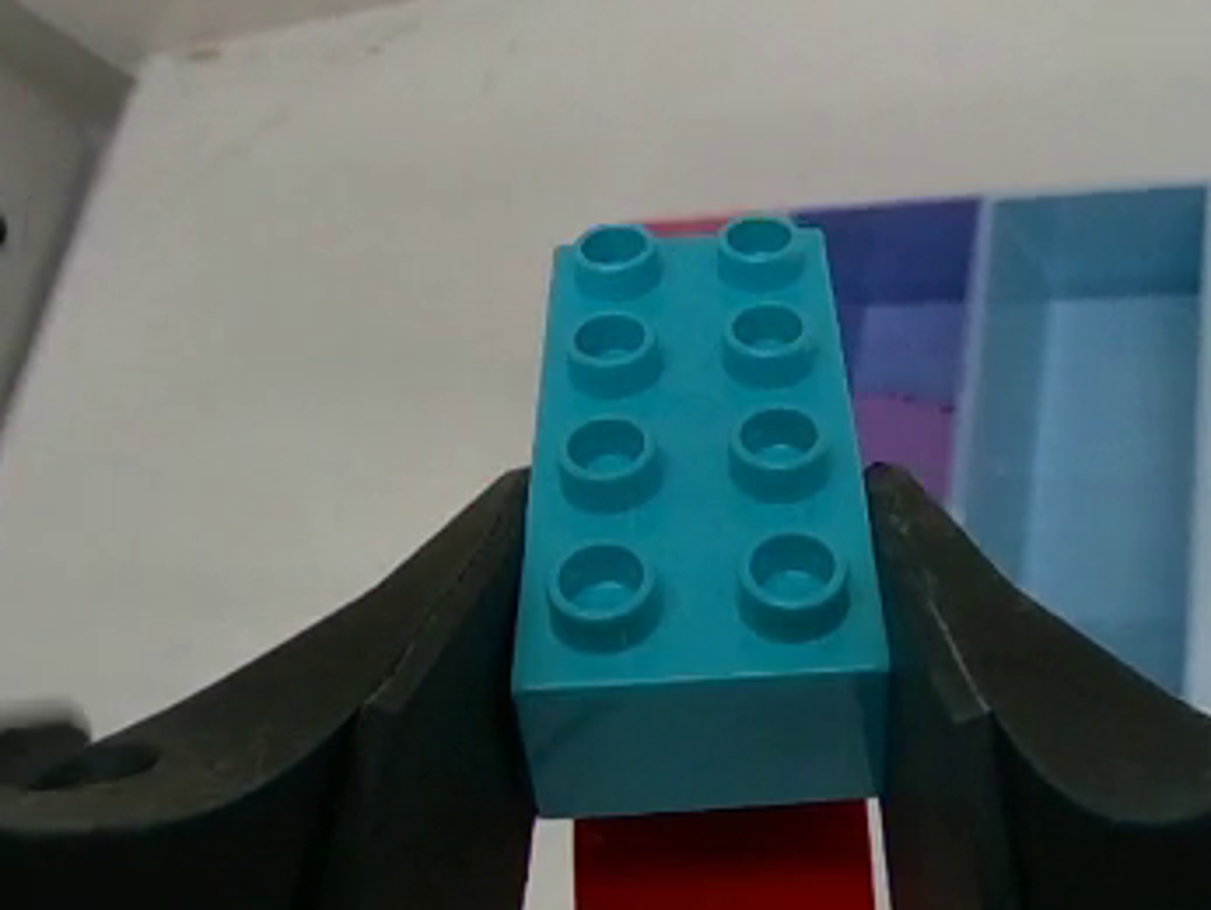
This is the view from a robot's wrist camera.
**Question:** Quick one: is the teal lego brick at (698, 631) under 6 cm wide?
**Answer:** yep

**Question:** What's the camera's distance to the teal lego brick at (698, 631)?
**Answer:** 12 cm

